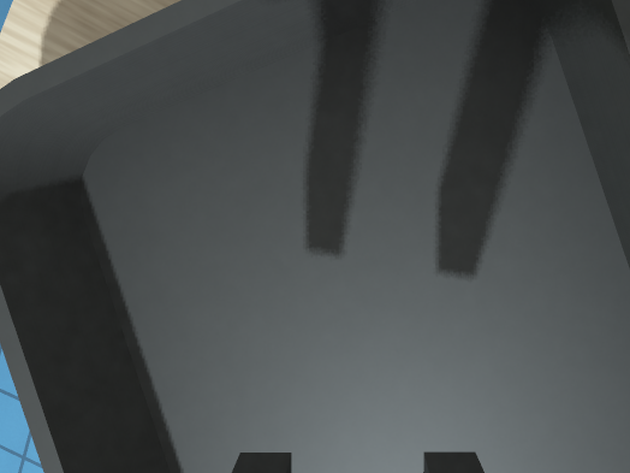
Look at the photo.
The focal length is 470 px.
1. How far away from the viewer does the surface at (238,400) sit? A rough figure will do. Answer in a sentence.
From where the picture was taken, the surface at (238,400) is about 17 cm away.
2. At what distance from the camera does the tray located at (376,255) appear? A rough figure will do. Answer in a sentence.
From the lens, the tray located at (376,255) is about 15 cm away.
3. Give the depth of the surface at (330,435) relative to the camera. A rough figure will do. Answer in a sentence.
Seen from the camera, the surface at (330,435) lies at a depth of 16 cm.
4. The surface at (470,131) — depth? A rough figure will do. Answer in a sentence.
The picture puts the surface at (470,131) at a depth of 14 cm.
5. Say the depth of the surface at (48,430). A rough figure will do. Answer in a sentence.
Looking through the camera, the surface at (48,430) is about 14 cm away.
6. what depth is the surface at (489,135) at
A rough figure will do. Answer in a sentence.
Relative to the camera, the surface at (489,135) sits at a depth of 14 cm.
7. How far back from the lens is the surface at (17,193)? A rough figure will do. Answer in a sentence.
The surface at (17,193) has a depth from the camera of 15 cm.
